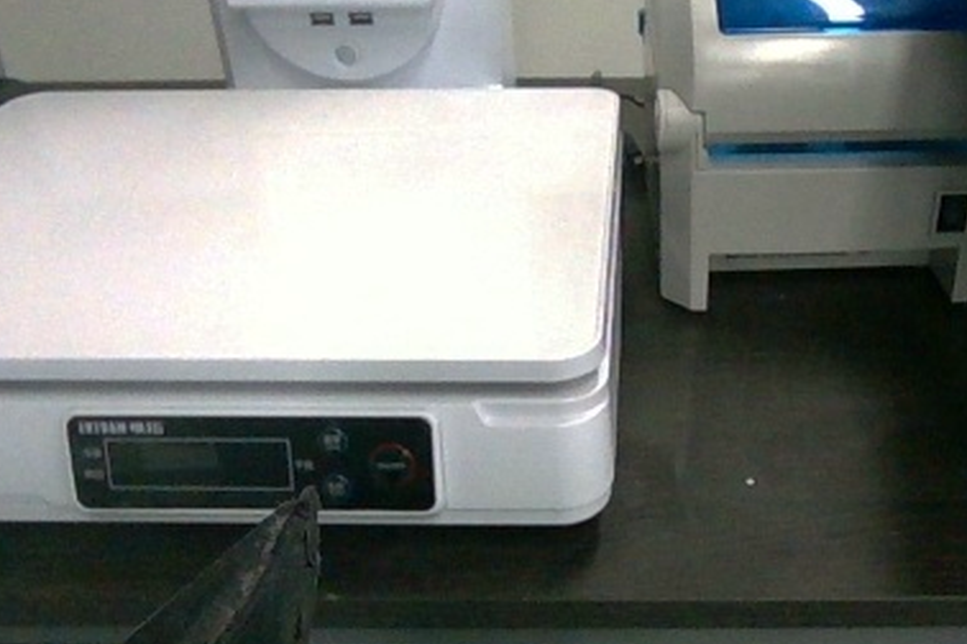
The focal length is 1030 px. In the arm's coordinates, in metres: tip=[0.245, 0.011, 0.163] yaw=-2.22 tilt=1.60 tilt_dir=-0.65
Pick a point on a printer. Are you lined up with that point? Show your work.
Printer: pixel (825, 108)
Where the gripper would land if lowered vertically: below the picture
Error right in the picture ~ 0.078 m
Error up in the picture ~ 0.399 m
Picture right, in the arm's axes = (cos(yaw), sin(yaw)) = (cos(-2.22), sin(-2.22)) = (-0.605, -0.797)
Picture up, in the arm's axes = (-sin(yaw), cos(yaw)) = (0.797, -0.605)
Move = error right * picture right + error up * picture up = 0.078 * (-0.605, -0.797) + 0.399 * (0.797, -0.605) = (0.271, -0.304) m
Goal = tip + move = (0.245, 0.011) + (0.271, -0.304) = (0.516, -0.293) m
Length of the move = sqrt(0.271**2 + (-0.304)**2) = 0.407 m
Lined up (within 0.02 m)? 0.407 >= 0.02, so no
